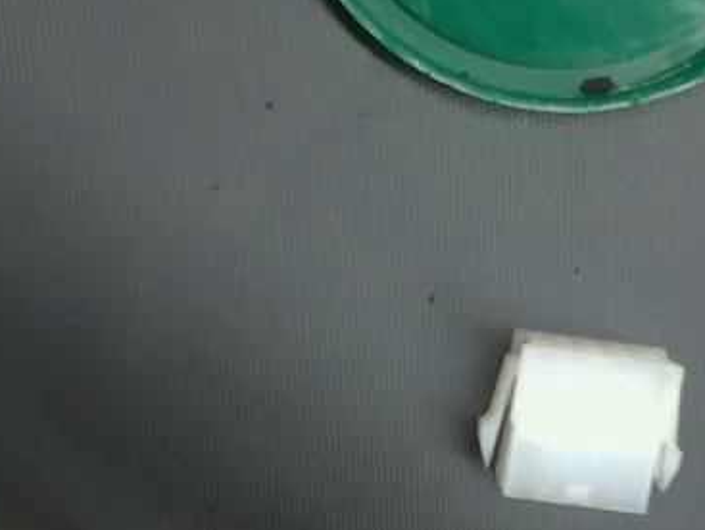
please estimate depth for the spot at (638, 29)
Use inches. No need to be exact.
7 in from the camera.
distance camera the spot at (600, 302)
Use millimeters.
181 mm or so.
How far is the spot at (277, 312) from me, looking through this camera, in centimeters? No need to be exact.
Estimated at 18 cm.
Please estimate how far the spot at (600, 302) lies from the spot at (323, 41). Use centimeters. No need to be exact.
Estimated: 6 cm.
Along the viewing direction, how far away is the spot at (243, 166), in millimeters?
176 mm.
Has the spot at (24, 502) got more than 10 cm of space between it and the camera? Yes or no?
Yes
